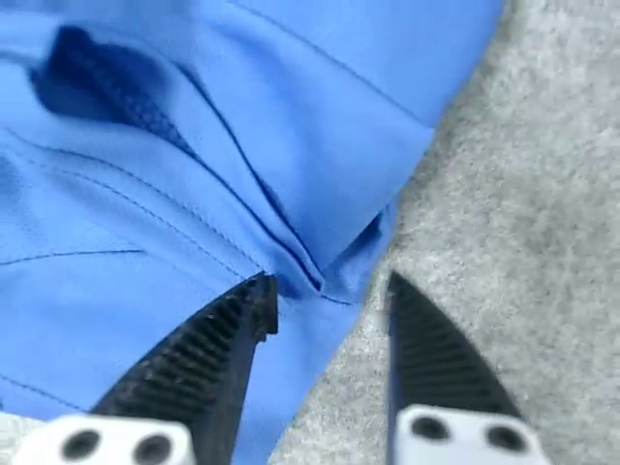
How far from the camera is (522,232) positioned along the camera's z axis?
129 millimetres

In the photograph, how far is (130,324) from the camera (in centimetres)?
14.5

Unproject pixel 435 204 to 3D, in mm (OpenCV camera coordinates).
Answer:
(38, -6, 127)

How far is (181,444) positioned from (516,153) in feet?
0.352

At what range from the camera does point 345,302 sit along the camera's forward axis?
0.138 m

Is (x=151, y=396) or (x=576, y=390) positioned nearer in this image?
(x=151, y=396)

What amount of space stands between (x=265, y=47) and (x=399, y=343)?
79 millimetres

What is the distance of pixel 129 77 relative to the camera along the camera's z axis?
0.116 metres

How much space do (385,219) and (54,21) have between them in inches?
3.90

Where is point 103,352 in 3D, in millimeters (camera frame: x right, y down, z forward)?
(-68, 43, 150)

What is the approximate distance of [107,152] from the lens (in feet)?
0.392

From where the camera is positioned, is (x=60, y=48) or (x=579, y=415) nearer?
(x=60, y=48)

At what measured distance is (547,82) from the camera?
0.114m

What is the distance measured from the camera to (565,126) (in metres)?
0.118

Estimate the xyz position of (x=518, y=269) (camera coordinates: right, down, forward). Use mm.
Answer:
(65, 13, 133)

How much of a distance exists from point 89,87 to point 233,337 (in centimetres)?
7.5

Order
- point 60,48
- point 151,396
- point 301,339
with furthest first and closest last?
1. point 301,339
2. point 60,48
3. point 151,396

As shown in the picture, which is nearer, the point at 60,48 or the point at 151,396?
the point at 151,396

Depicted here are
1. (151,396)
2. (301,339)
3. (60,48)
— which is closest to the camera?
(151,396)

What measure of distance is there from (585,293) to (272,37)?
11.9 cm

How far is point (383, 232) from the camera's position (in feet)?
0.420

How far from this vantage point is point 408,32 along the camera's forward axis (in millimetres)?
107

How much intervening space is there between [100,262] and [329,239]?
0.235 ft
